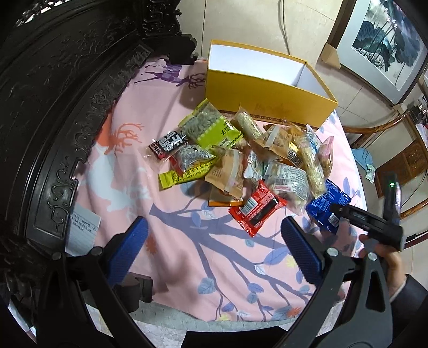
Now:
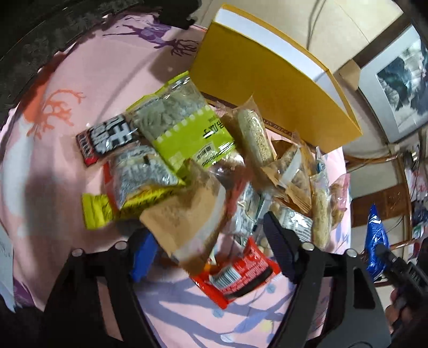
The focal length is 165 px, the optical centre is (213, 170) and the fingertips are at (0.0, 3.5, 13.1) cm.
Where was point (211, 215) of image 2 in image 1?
[233, 165]
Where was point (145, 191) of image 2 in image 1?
[196, 164]
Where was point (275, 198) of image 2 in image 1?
[275, 161]
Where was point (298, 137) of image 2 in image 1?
[288, 121]
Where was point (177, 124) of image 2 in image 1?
[207, 129]
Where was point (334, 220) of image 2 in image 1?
[325, 169]
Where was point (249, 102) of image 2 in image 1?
[240, 108]
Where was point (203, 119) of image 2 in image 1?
[220, 124]
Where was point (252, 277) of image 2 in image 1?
[265, 203]
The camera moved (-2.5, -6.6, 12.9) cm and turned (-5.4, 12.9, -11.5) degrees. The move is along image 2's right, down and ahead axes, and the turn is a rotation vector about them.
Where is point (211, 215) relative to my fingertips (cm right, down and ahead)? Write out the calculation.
In image 1: (233, 165)
Lens distortion: small
Without the rotation = (233, 165) rotated by (5.4, -12.9, 11.5) degrees = (198, 150)
Disparity in y = 150 - 215 = -65 px
Pixels from centre = 150 - 170 = -20 px
Depth = (focal length × move down - pixels from centre × move ahead) / disparity = (165 × (-6.6) - (-20) × 12.9) / (-65) = (-1089 - (-258)) / (-65) = -831 / (-65) = 12.8 cm
Right of the camera = (x - centre x) × depth / focal length = (211 - 213) × 12.8 / 165 = -0.2 cm
Down from the camera = (y - centre y) × depth / focal length = (215 - 170) × 12.8 / 165 = 3.5 cm
From the fingertips = (right, down, depth) - fingertips = (-0.2, 3.5, 12.8) - (0.0, 3.5, 13.1) = (-0.2, 0.0, -0.3) cm
Between the fingers? yes
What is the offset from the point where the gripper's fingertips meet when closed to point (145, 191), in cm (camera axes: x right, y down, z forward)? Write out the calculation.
In image 1: (196, 164)
Lens distortion: small
Without the rotation = (196, 164) rotated by (5.4, -12.9, 11.5) degrees = (160, 140)
Disparity in y = 140 - 191 = -51 px
Pixels from centre = 140 - 170 = -30 px
Depth = (focal length × move down - pixels from centre × move ahead) / disparity = (165 × (-6.6) - (-30) × 12.9) / (-51) = (-1089 - (-387)) / (-51) = -702 / (-51) = 13.8 cm
Right of the camera ≈ -6.0 cm
Down from the camera ≈ 1.9 cm
From the fingertips = (right, down, depth) - fingertips = (-6.0, 1.9, 13.8) - (0.0, 3.5, 13.1) = (-6.0, -1.6, 0.7) cm
Between the fingers? no
